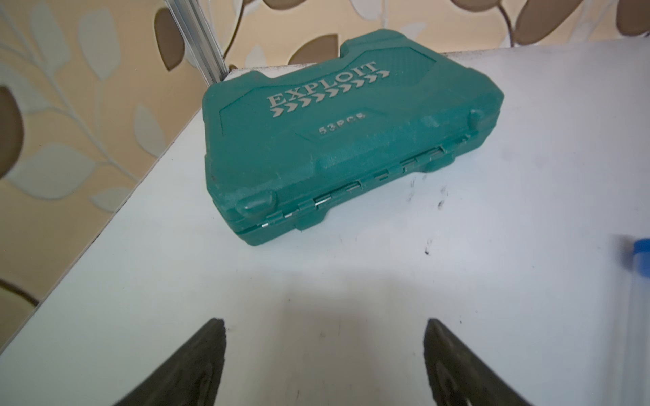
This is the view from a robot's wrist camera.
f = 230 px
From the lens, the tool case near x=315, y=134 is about 17 centimeters away.
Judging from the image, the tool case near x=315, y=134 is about 23 centimeters long.
